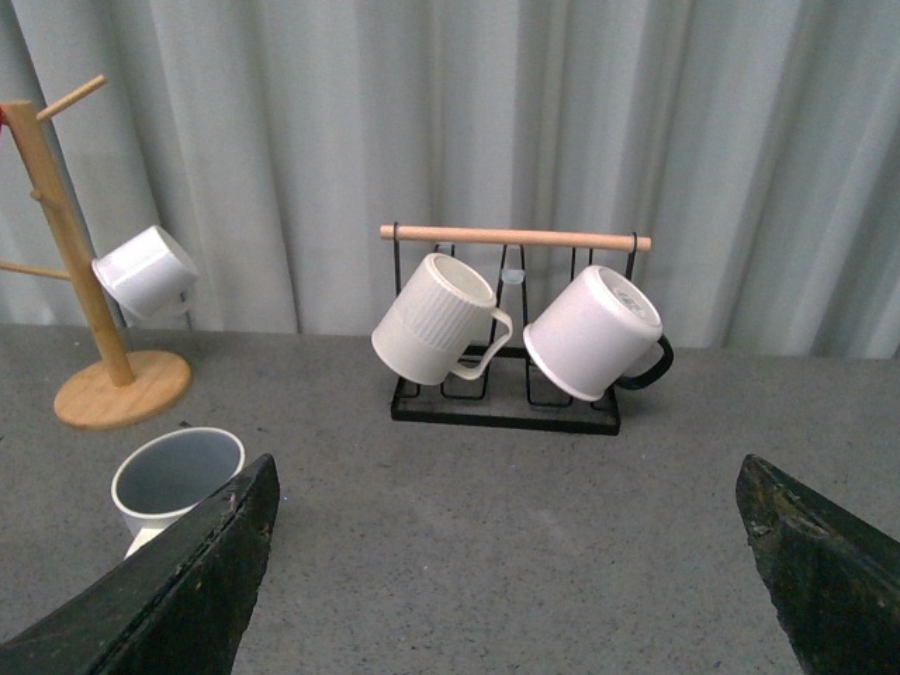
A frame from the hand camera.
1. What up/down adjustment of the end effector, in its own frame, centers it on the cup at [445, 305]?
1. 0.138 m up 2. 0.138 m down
2. 0.138 m down
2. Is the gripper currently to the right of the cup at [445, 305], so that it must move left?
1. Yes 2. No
1. Yes
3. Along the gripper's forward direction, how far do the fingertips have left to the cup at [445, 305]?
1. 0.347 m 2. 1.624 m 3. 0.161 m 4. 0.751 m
1. 0.347 m
